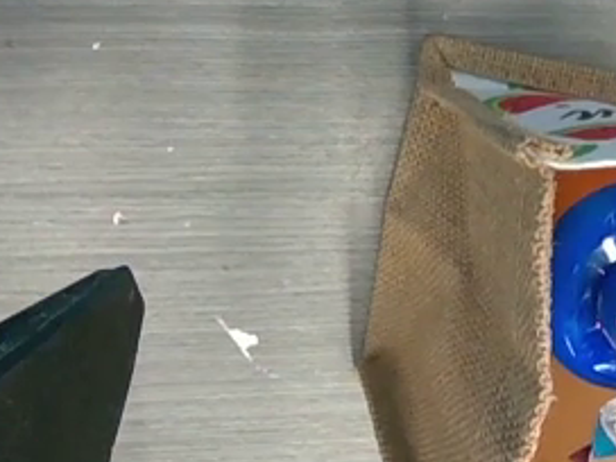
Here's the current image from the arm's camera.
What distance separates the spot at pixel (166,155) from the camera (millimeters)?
The depth is 340 millimeters.

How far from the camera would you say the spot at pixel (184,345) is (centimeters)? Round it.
The depth is 37 centimeters.

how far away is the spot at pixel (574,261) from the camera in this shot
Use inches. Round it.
8 inches.

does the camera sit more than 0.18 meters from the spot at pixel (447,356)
yes

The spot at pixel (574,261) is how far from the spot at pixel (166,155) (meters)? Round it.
Around 0.18 meters, point to point.

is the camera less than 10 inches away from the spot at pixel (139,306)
yes

